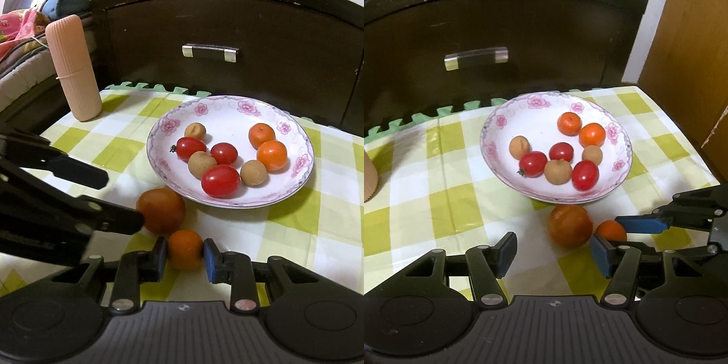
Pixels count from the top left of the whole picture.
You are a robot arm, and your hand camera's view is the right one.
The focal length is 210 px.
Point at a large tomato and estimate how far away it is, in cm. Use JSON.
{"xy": [569, 225], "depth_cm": 18.3}
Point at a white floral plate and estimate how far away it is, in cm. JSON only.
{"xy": [491, 126], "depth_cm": 24.2}
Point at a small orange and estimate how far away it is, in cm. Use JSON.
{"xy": [608, 229], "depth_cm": 19.1}
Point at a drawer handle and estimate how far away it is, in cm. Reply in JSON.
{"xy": [475, 57], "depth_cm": 23.4}
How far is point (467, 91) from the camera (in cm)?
29.0
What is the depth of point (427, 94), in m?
0.260
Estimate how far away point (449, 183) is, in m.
0.224
